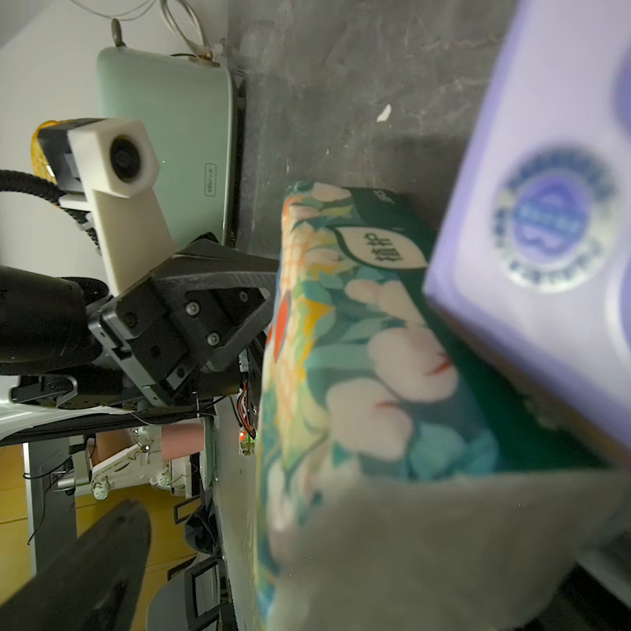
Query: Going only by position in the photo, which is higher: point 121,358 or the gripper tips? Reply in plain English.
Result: In the photo, point 121,358 appears higher than the gripper tips.
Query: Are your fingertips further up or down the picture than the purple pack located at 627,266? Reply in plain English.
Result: In the picture, the fingertips appear further down.
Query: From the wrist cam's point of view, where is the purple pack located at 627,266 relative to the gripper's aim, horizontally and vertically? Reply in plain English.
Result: 30 mm right and 76 mm up to line up with the purple pack located at 627,266.
